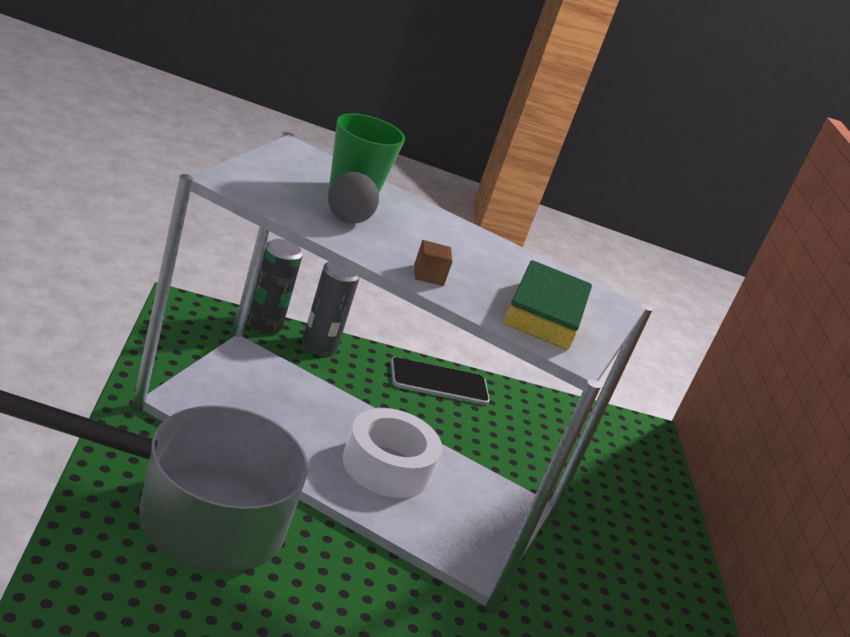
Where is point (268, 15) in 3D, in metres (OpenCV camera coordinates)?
(-0.592, -1.146, 4.181)

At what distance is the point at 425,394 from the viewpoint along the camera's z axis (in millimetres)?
1583

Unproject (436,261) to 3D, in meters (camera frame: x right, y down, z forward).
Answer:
(0.012, -0.060, 1.159)

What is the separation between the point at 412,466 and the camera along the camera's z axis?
132.9 cm

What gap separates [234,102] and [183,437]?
322.2cm

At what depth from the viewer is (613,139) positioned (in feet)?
13.72

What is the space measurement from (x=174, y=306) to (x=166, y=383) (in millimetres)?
209

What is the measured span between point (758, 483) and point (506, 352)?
1901mm

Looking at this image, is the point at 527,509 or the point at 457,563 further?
the point at 527,509

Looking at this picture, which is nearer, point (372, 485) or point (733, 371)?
point (372, 485)

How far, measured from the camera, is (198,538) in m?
1.15

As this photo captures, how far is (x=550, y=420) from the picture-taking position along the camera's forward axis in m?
1.62

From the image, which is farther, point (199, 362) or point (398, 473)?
point (199, 362)

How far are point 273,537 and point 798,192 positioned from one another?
33.50 inches

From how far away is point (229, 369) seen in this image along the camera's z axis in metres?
1.47

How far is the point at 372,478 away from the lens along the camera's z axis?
1.34m

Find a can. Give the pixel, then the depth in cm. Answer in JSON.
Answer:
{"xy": [274, 286], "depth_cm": 154.5}

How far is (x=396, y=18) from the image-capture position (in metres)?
4.11

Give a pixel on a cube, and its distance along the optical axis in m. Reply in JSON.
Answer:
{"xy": [433, 262], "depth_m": 1.159}
